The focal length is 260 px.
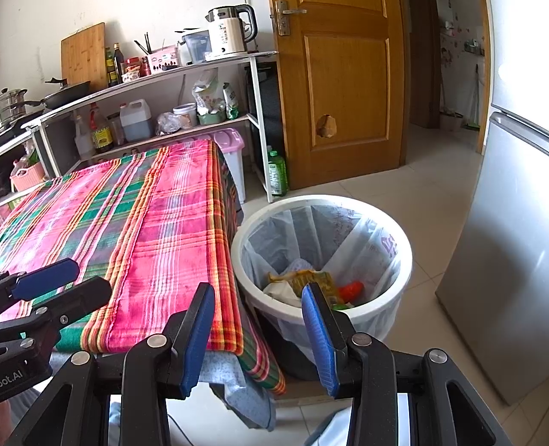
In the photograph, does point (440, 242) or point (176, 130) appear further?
point (176, 130)

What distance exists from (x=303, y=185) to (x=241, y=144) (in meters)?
0.435

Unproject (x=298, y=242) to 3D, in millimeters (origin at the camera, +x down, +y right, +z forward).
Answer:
(34, 42, 461)

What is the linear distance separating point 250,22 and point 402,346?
1248 millimetres

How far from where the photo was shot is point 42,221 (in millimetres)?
383

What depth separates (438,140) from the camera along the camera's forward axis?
2032mm

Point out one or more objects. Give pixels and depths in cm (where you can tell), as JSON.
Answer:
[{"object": "yellow wrapper", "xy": [307, 278]}, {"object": "white trash bin", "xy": [395, 254], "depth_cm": 34.2}, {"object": "shelf", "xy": [157, 76], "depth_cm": 84.8}, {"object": "wooden door", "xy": [339, 57], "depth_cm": 107.7}, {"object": "silver fridge", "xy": [536, 237]}]

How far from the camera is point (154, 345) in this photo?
0.225 feet

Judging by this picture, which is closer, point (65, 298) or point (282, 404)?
point (65, 298)

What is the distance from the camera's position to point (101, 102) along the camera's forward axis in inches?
43.60

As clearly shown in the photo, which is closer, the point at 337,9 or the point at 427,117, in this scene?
the point at 337,9

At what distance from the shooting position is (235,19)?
0.809 m

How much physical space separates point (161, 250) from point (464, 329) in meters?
0.804

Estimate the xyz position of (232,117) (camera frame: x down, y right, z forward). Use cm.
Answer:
(-55.7, -21.5, 130.1)

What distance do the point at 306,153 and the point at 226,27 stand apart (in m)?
0.733

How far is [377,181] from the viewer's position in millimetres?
1429

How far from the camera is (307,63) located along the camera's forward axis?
1.055 m

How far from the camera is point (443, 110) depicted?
7.666ft
